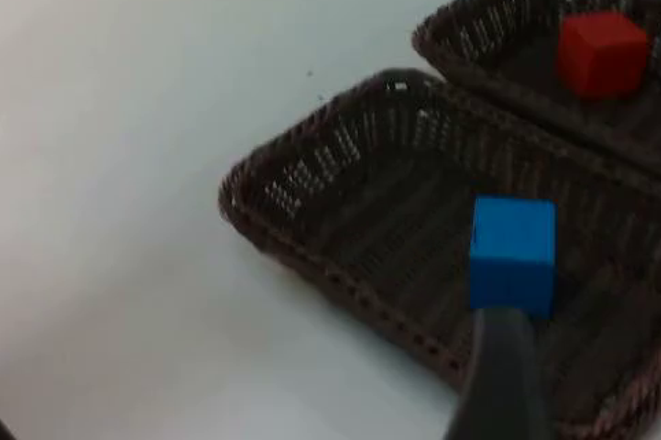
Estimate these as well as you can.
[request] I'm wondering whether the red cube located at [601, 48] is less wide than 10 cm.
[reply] Yes
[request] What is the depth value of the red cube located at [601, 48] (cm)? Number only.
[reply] 62.4
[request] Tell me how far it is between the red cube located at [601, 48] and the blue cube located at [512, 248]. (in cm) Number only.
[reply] 21.1
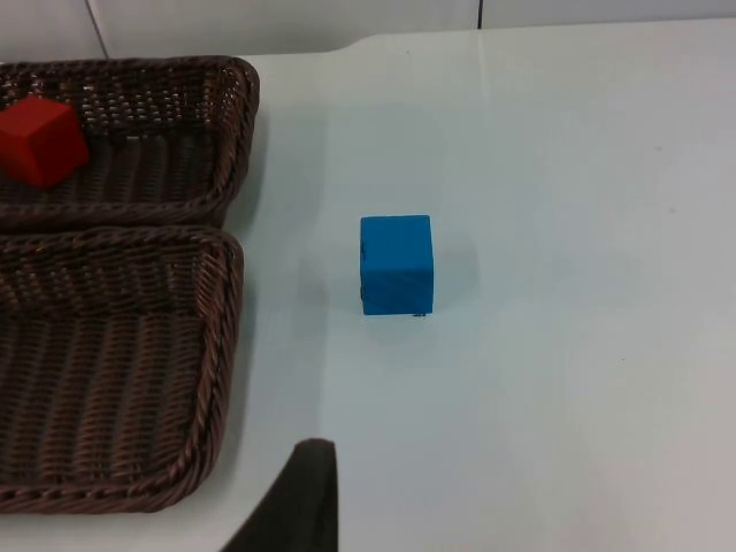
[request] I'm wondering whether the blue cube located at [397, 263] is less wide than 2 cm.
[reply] No
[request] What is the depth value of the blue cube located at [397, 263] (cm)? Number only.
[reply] 45.2
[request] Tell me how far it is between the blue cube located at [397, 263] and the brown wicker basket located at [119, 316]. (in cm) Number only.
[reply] 19.7
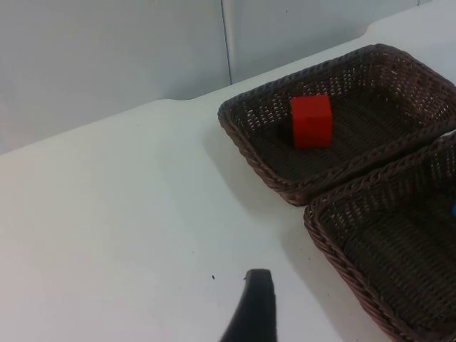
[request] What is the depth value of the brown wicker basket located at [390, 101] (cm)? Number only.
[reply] 63.9
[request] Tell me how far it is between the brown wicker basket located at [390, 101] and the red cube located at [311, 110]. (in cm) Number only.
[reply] 15.2
